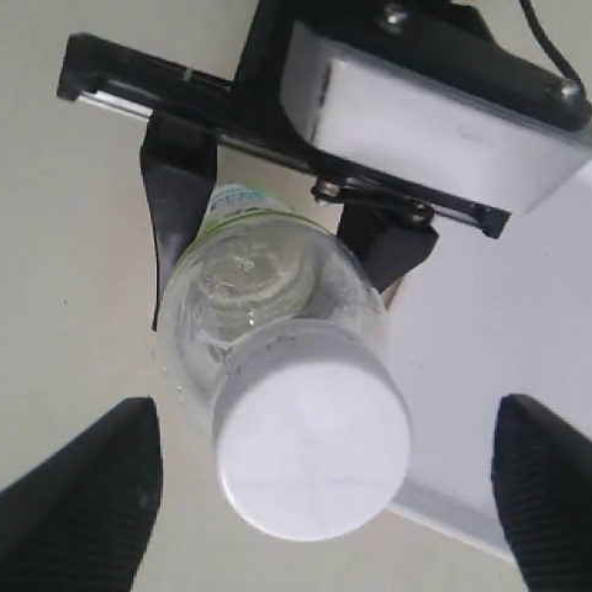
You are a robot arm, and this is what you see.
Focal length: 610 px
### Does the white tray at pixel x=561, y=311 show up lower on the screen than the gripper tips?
No.

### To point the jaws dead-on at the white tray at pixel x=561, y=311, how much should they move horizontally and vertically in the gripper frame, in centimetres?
Move 16.2 cm right and 9.4 cm down.

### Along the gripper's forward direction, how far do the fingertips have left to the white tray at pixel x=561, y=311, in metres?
0.272 m.

